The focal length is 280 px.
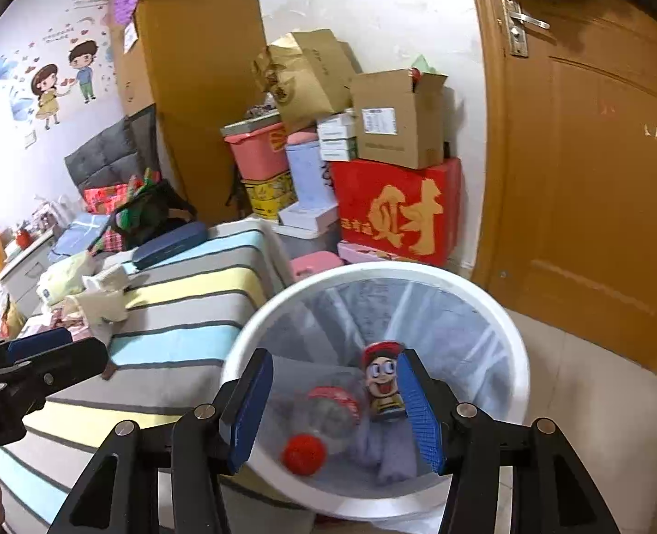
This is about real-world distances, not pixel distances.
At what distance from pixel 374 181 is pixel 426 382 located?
798 mm

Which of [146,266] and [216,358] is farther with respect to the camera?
[146,266]

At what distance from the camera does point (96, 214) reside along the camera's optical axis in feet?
2.591

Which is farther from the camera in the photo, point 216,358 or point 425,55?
point 425,55

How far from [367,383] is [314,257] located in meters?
0.716

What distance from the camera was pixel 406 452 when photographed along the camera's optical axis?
0.753 ft

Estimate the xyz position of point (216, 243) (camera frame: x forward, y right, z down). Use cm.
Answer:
(42.1, -17.5, -3.9)

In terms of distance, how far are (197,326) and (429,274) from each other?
0.239m

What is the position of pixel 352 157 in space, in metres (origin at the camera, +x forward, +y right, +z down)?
(0.834, 0.073, -0.340)

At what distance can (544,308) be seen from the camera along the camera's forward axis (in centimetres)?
72.8

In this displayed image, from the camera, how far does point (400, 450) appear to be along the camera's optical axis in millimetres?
233

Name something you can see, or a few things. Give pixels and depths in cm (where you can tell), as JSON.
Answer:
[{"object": "clear bottle", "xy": [334, 414]}, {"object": "cartoon-face can", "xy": [385, 381], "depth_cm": 26.9}, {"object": "red cap", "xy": [304, 454], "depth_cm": 16.3}, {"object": "white bin", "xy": [519, 344], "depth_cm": 17.6}]

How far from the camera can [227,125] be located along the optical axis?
0.970m

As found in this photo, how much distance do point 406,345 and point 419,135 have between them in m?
0.540

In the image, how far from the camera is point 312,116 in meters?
0.795

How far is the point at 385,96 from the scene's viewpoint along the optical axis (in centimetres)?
62.7

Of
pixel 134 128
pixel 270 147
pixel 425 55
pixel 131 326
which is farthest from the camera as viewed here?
pixel 270 147

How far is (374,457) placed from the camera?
23.3cm
